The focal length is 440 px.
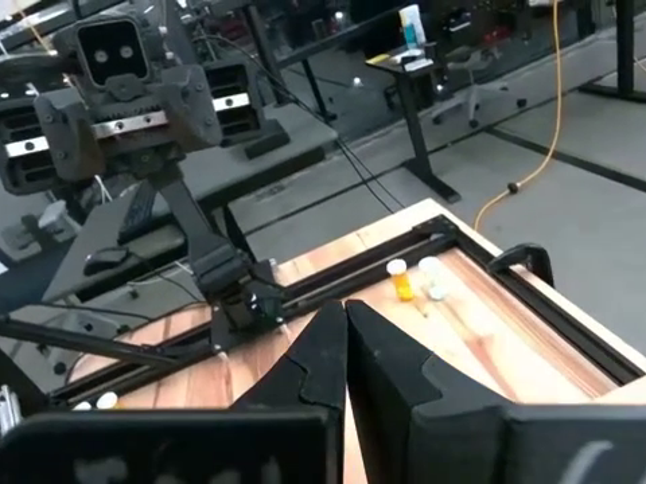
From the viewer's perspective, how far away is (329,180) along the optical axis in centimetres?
335.5

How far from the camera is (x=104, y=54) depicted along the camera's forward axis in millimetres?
313

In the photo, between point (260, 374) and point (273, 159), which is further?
point (273, 159)

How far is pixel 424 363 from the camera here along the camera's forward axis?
7.1 centimetres

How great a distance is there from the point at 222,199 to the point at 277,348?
0.446 metres

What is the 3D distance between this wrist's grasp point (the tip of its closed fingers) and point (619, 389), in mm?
269

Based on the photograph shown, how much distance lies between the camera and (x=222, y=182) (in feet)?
3.241

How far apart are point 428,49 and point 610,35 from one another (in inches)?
102.01

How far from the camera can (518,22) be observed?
215.6cm

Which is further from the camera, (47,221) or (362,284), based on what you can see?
(47,221)

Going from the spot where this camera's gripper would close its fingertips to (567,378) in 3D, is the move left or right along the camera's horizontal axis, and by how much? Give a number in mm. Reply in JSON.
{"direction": "right", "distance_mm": 251}

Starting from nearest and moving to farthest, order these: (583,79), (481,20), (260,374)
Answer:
(260,374) < (481,20) < (583,79)

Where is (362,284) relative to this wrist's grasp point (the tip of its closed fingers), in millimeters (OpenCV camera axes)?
(57, 50, 603)

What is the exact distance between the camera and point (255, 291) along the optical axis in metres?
0.720

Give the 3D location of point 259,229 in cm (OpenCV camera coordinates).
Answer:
(-45.3, -9.0, 306.6)

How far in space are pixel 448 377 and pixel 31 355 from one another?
3206 mm

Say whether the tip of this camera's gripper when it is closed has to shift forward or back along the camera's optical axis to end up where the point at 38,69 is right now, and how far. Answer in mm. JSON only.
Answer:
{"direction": "forward", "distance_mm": 203}

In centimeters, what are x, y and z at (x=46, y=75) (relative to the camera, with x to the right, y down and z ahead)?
(-20.7, -12.4, 31.5)

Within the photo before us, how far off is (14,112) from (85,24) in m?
0.081

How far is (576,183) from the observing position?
88.32 inches

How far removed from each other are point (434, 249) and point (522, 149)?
2.349 meters

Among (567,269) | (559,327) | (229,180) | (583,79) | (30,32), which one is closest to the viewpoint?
(559,327)

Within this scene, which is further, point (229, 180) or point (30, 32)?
point (30, 32)

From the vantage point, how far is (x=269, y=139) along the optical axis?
1028 mm

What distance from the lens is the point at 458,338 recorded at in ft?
1.839

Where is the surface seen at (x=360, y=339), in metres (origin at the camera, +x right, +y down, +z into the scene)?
(0.007, 0.019, 0.084)

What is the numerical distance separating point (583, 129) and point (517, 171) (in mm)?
545
